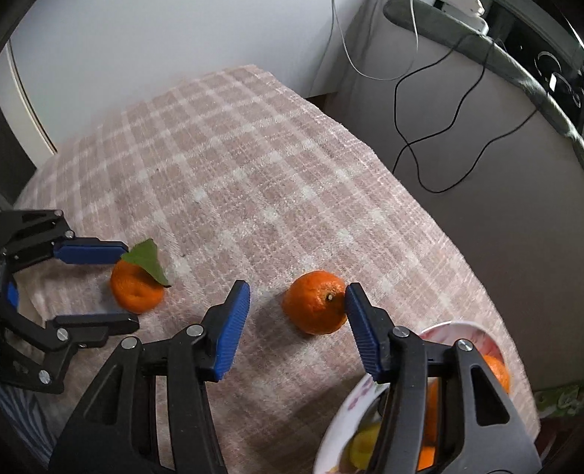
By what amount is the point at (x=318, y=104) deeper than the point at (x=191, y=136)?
roughly 33.3 centimeters
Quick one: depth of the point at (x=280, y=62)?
roughly 34.1 centimeters
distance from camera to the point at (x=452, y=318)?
roughly 15.6 centimeters
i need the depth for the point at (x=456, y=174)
roughly 37.4 centimeters
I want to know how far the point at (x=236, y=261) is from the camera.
roughly 15.6 centimeters
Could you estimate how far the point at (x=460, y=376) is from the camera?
roughly 4.8 centimeters
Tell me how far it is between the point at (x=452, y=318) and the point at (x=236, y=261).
roughly 18.6 centimeters
